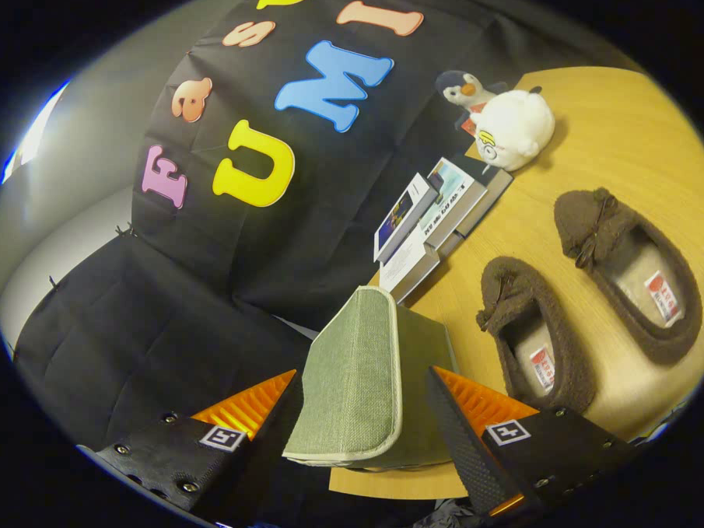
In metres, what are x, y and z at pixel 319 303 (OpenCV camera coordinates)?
(-0.144, 0.198, 1.101)

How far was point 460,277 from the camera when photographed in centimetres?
41.7

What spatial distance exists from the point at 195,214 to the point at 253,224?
0.287m

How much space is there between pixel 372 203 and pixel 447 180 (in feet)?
1.258

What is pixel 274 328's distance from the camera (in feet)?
3.431

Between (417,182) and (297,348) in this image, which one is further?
(297,348)

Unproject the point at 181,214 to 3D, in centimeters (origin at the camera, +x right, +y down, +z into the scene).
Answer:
(-74.6, -25.6, 92.0)

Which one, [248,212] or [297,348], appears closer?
[248,212]

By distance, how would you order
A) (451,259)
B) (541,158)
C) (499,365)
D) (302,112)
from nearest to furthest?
(499,365) → (541,158) → (451,259) → (302,112)

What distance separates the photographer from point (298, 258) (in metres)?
0.990

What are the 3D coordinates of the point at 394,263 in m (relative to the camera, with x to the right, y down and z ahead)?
(0.091, -0.002, 0.548)

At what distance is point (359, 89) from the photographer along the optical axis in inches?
24.81

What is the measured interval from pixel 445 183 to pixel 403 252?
0.197m

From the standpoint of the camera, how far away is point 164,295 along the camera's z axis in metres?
0.875

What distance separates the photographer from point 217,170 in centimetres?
81.9

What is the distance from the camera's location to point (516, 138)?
0.302 meters

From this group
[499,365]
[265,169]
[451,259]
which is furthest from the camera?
[265,169]

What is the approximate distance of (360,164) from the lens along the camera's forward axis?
784mm

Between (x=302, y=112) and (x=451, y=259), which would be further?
(x=302, y=112)

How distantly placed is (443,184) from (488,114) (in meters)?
0.209

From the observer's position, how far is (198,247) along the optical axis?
0.998 meters

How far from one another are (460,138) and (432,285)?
59.0cm

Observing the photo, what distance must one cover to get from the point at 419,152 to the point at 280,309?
95.2 cm
